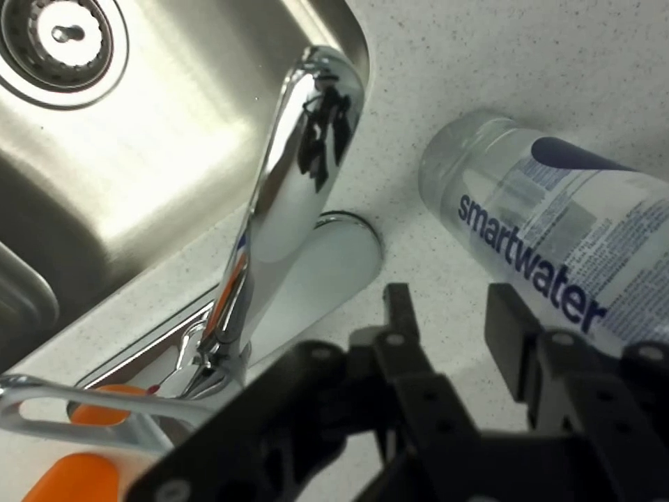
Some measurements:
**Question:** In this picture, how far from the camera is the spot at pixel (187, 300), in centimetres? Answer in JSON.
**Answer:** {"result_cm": 35.0}

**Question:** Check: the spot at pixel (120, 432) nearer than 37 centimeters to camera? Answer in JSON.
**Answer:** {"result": true}

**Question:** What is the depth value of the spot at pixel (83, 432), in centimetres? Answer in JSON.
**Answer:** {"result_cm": 23.5}

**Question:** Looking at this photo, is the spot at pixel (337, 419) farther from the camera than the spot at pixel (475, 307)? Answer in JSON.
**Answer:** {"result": false}

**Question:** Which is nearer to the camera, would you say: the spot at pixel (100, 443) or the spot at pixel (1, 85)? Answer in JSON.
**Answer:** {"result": "spot at pixel (100, 443)"}

